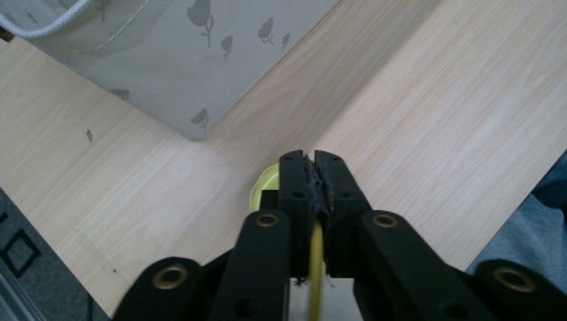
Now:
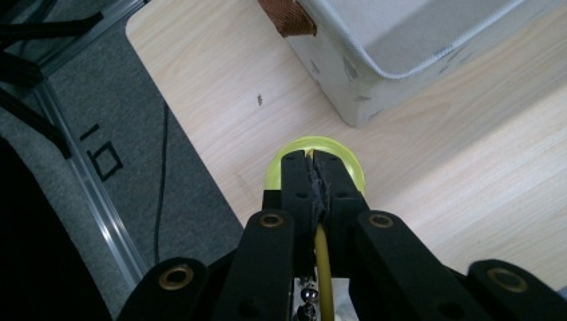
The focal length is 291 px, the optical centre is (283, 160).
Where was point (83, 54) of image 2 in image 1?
out of view
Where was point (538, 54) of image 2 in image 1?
[367, 21]
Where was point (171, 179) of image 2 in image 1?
hidden
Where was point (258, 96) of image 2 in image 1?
[88, 132]
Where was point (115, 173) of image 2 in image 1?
[32, 263]
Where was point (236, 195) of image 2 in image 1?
[76, 256]
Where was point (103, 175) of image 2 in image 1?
[18, 270]
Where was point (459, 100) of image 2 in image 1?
[303, 85]
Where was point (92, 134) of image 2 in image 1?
[0, 225]
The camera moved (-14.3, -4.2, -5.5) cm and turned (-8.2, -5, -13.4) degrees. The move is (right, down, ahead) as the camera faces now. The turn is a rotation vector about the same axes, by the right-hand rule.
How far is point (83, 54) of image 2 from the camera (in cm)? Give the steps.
Match in image 1: out of view, so can't triangulate
Estimated depth ≈ 117.2 cm
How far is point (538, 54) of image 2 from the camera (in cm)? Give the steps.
Match in image 1: (367, 21)
Lens distortion: small
Without the rotation = (367, 21) rotated by (8.2, 5, 13.4) degrees = (442, -10)
Parallax in x = 442 − 538 = -96 px
Pixels from centre = 442 − 283 = 159 px
Depth = (focal length × move right − pixels from centre × move ahead) ÷ parallax = (291 × (-14.3) − 159 × (-5.5)) ÷ (-96) = (-4161.3 − (-874.5)) ÷ (-96) = -3286.8 ÷ (-96) = 34.2 cm
